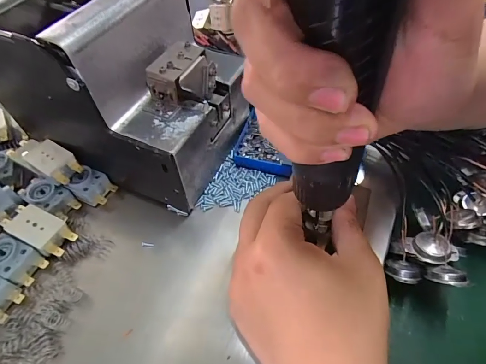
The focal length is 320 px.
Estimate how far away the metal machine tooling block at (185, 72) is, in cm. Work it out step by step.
Opposite edges: (145, 71), (216, 71)
True size ≈ 5.4 cm
Size in the image = 216 - 145 = 71 px
Depth = focal length × true size / size in the image = 320 × 5.4 / 71 = 24.3 cm
